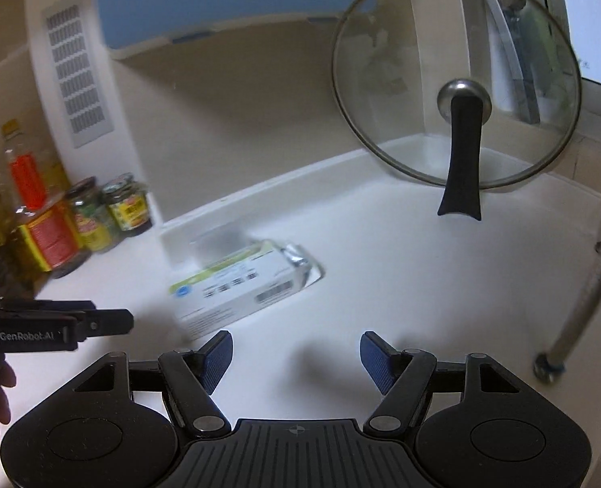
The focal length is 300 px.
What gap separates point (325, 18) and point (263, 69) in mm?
98

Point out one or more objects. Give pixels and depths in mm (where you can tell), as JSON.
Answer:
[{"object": "box", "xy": [237, 292], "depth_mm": 265}, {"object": "jars", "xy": [108, 216], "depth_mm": 434}, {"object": "glass lid", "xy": [458, 91]}, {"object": "wall", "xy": [233, 139], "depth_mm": 341}, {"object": "bottle", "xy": [44, 228], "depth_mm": 357}]

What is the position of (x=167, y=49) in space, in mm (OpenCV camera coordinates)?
(-140, -213, 251)

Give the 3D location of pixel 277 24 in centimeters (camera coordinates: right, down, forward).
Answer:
(-2.6, -27.1, 29.7)

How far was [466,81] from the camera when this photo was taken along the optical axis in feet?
0.843

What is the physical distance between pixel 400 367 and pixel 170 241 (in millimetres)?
310

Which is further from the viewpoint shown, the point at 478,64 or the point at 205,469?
the point at 478,64

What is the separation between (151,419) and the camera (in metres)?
0.051

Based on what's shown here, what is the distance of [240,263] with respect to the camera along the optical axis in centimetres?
29.8

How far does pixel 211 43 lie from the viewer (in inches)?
10.73

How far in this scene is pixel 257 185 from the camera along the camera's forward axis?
37.9cm

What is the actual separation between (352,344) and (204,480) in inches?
7.95

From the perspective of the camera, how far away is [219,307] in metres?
0.255

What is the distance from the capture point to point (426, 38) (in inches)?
15.53

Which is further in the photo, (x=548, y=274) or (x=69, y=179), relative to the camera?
(x=69, y=179)

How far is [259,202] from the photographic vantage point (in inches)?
14.88

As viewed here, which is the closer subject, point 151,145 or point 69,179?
point 151,145

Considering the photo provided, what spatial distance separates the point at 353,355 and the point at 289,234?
19.4 centimetres
